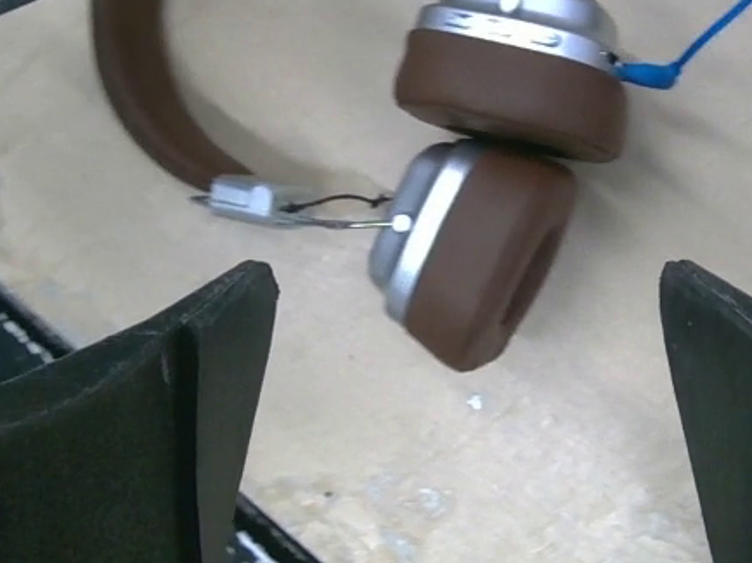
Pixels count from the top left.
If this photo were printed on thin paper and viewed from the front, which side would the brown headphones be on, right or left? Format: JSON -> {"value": "right"}
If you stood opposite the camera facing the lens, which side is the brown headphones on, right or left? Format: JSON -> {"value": "left"}
